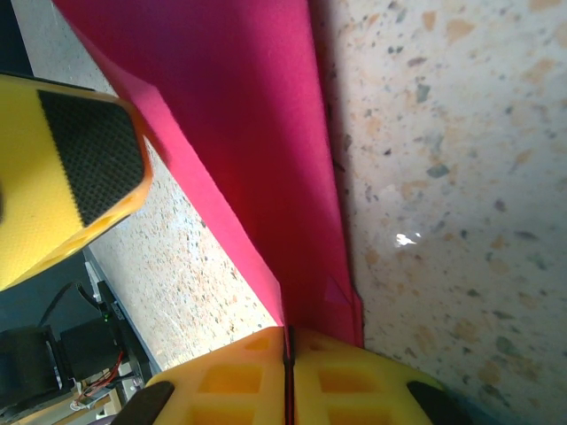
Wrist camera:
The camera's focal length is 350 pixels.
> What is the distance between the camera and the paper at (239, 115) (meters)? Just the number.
0.075
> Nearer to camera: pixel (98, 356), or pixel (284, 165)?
pixel (284, 165)
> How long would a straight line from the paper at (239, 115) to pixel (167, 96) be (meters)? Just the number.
0.016
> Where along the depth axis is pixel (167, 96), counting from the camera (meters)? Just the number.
0.074
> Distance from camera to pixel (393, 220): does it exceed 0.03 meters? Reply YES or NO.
YES
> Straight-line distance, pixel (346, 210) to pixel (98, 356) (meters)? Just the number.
0.435
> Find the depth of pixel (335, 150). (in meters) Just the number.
0.068
